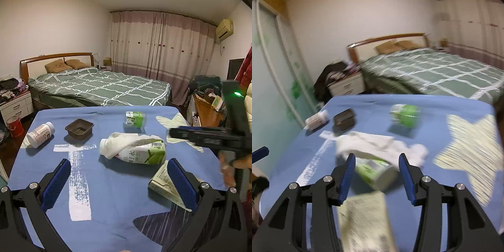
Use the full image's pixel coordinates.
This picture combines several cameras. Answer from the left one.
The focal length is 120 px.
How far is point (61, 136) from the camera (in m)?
0.326
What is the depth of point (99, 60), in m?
3.050
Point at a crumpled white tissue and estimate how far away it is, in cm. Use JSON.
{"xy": [128, 141], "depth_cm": 26.0}
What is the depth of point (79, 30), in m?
1.994
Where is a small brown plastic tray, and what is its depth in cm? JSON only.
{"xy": [79, 129], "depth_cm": 36.6}
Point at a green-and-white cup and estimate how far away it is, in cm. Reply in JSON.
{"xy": [135, 119], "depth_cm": 37.7}
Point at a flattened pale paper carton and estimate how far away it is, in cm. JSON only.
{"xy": [163, 184], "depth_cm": 19.7}
